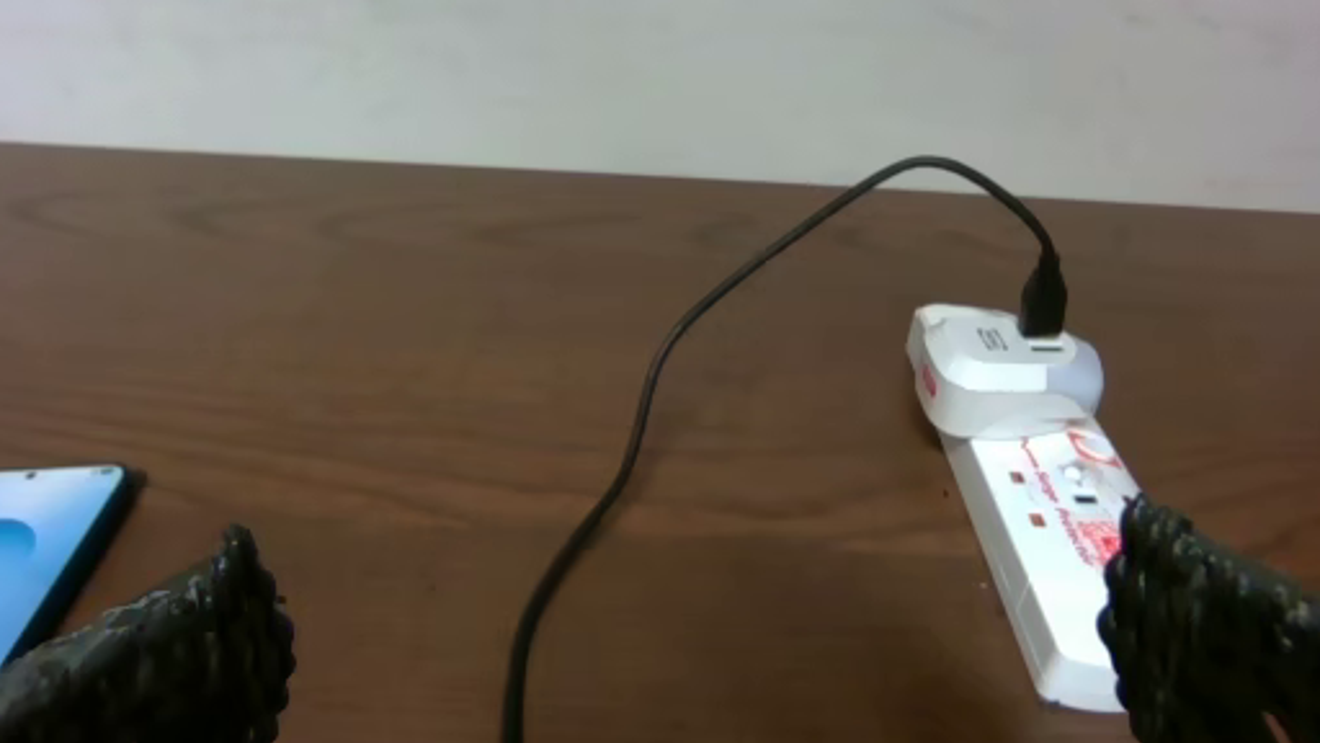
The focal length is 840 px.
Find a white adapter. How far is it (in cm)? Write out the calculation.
Location: (1006, 388)
Endpoints: (974, 528), (1125, 467)
Apparent span = √((1125 - 974)² + (528 - 467)²) = 163 px
Physical span ≈ 6.6 cm
Depth = focal length · physical span / apparent span = 840 · 6.6 / 163 = 34.0 cm
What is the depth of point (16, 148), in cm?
61.6
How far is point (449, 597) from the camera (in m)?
0.293
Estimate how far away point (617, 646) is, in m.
0.279
